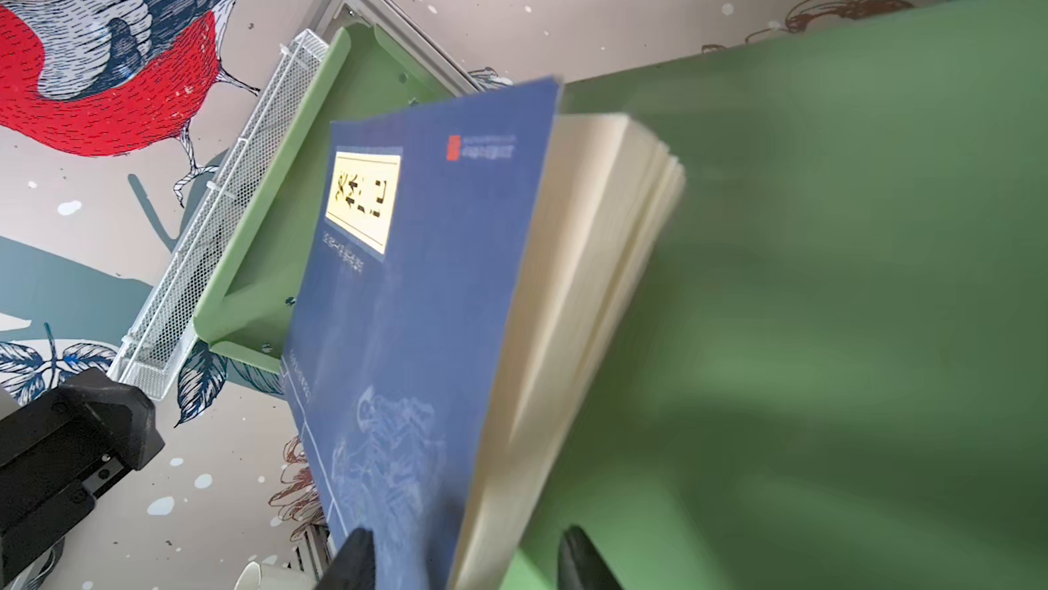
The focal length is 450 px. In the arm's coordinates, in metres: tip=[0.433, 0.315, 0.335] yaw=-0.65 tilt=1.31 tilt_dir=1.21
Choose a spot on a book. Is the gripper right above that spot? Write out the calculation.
Book: at (421, 253)
Spot straight below the gripper: (582, 577)
Gap right in the picture ≈ -0.002 m
Gap up in the picture ≈ 0.074 m
Picture right, in the arm's axes = (cos(yaw), sin(yaw)) = (cos(-0.65), sin(-0.65)) = (0.796, -0.605)
Picture up, in the arm's axes = (-sin(yaw), cos(yaw)) = (0.605, 0.796)
Move = gap right × picture right + gap up × picture up = -0.002 × (0.796, -0.605) + 0.074 × (0.605, 0.796) = (0.043, 0.060) m
Target = tip + move = (0.433, 0.315) + (0.043, 0.060) = (0.476, 0.375) m
Length of the move = √(0.043² + 0.060²) = 0.074 m
Lined up (within 0.02 m)? 0.074 ≥ 0.02, so no
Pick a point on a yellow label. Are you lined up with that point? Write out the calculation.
Yellow label: at (363, 181)
Spot straight below the gripper: (582, 577)
Gap right in the picture ≈ -0.045 m
Gap up in the picture ≈ 0.147 m
Picture right, in the arm's axes = (cos(yaw), sin(yaw)) = (cos(-0.65), sin(-0.65)) = (0.796, -0.605)
Picture up, in the arm's axes = (-sin(yaw), cos(yaw)) = (0.605, 0.796)
Move = gap right × picture right + gap up × picture up = -0.045 × (0.796, -0.605) + 0.147 × (0.605, 0.796) = (0.053, 0.144) m
Target = tip + move = (0.433, 0.315) + (0.053, 0.144) = (0.486, 0.459) m
Length of the move = √(0.053² + 0.144²) = 0.153 m
Lined up (within 0.02 m)? 0.153 ≥ 0.02, so no
